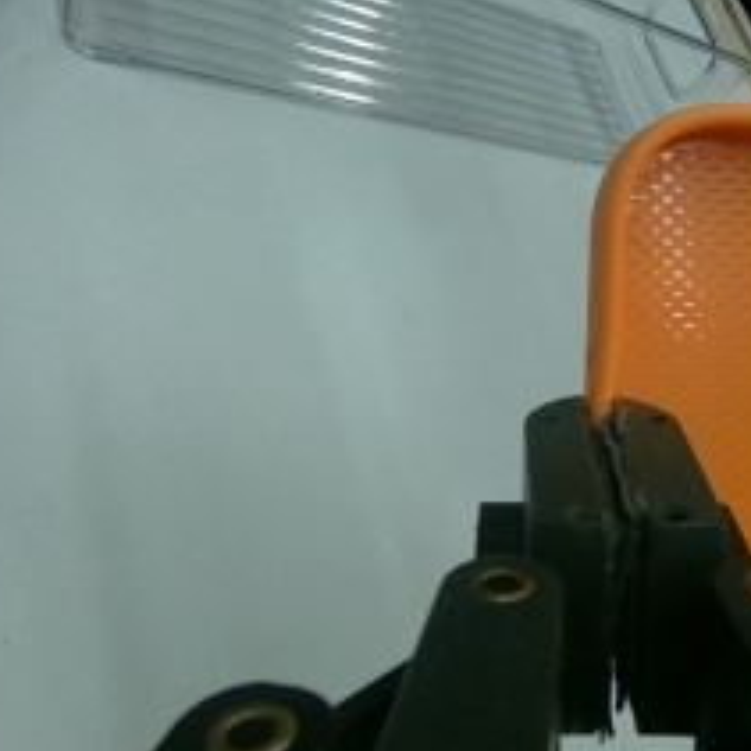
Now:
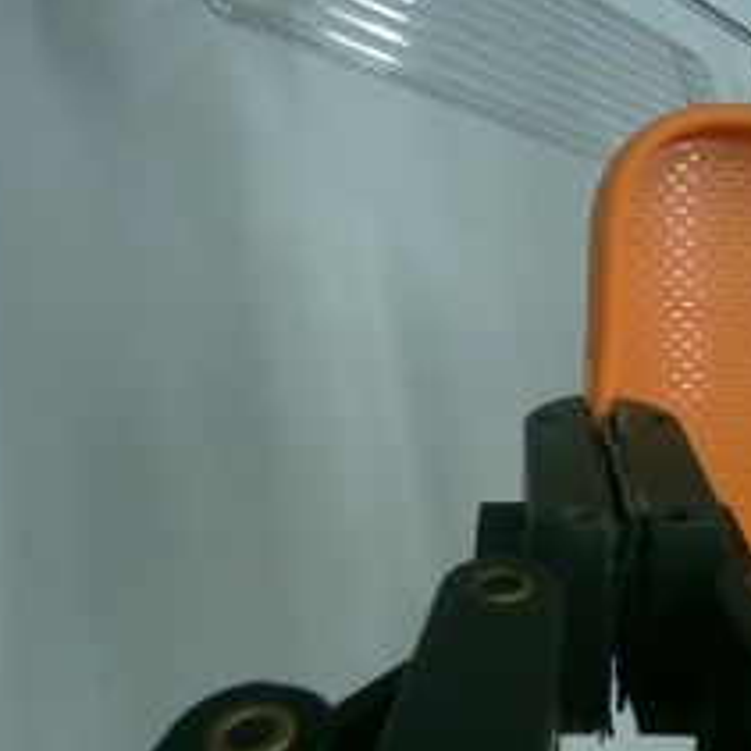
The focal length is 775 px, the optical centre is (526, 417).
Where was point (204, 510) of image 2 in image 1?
[99, 488]
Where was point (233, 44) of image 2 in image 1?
[102, 79]
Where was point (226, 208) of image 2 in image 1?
[104, 223]
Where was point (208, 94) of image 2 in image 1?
[80, 125]
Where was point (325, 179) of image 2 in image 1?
[202, 188]
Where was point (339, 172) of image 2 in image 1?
[216, 181]
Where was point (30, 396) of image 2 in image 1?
out of view
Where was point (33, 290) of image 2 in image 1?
out of view
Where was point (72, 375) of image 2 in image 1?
out of view
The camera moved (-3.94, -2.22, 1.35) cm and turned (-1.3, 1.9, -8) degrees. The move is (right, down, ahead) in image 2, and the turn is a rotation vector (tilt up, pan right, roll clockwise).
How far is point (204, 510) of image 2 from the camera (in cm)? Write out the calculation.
Match in image 1: (99, 488)
Lens distortion: small
Without the rotation = (99, 488) rotated by (1.3, -1.9, 8) degrees = (61, 409)
Shift in x = 61 − 204 = -143 px
Pixels from centre = 61 − 526 = -465 px
Depth = (focal length × move right − pixels from centre × move ahead) ÷ shift = (775 × (-3.94) − (-465) × 1.35) ÷ (-143) = (-3053.5 − (-627.75)) ÷ (-143) = -2425.75 ÷ (-143) = 17.0 cm
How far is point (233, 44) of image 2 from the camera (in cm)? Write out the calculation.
Match in image 1: (102, 79)
Lens distortion: small
Without the rotation = (102, 79) rotated by (1.3, -1.9, 8) degrees = (117, -8)
Shift in x = 117 − 233 = -116 px
Pixels from centre = 117 − 526 = -409 px
Depth = (focal length × move right − pixels from centre × move ahead) ÷ shift = (775 × (-3.94) − (-409) × 1.35) ÷ (-116) = (-3053.5 − (-552.15)) ÷ (-116) = -2501.35 ÷ (-116) = 21.6 cm
